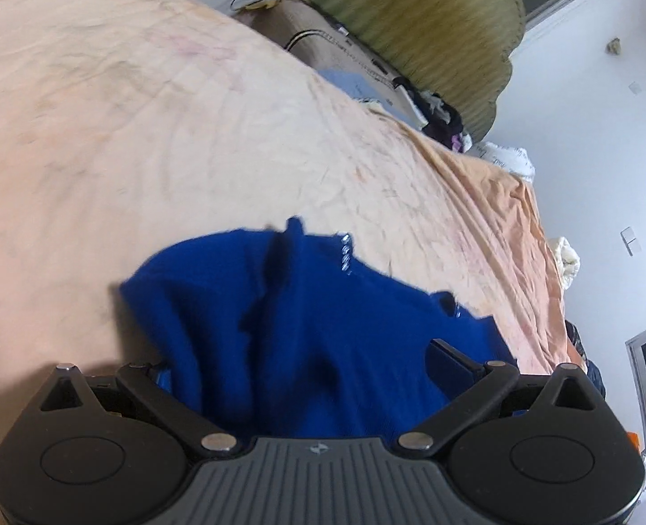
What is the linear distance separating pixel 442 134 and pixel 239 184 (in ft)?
3.288

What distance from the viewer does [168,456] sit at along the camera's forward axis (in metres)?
0.052

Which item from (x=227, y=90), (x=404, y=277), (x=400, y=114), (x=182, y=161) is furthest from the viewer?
(x=400, y=114)

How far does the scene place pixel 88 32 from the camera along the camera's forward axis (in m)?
0.162

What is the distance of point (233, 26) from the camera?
334 mm

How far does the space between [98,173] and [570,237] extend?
2299mm

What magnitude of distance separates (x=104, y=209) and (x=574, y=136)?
245.5 cm

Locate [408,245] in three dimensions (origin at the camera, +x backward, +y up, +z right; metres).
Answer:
(-0.354, 0.019, 0.091)

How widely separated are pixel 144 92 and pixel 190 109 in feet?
0.121

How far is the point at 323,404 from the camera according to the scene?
15.1 centimetres

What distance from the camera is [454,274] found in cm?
41.5

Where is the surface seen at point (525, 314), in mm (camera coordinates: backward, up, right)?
(-555, -98, 387)

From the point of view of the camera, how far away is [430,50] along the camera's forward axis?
1253 mm

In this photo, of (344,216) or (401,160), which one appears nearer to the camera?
(344,216)

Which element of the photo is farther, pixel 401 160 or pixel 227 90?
pixel 401 160

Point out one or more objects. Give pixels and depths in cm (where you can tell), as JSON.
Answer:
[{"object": "green ribbed headboard", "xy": [434, 32], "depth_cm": 116.0}, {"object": "peach bedsheet", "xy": [143, 144], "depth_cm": 16.6}, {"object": "small royal-blue knit garment", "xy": [304, 323]}, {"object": "cardboard box", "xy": [322, 41], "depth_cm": 72.9}]

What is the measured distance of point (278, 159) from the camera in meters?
0.257

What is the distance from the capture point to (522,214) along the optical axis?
74.1cm
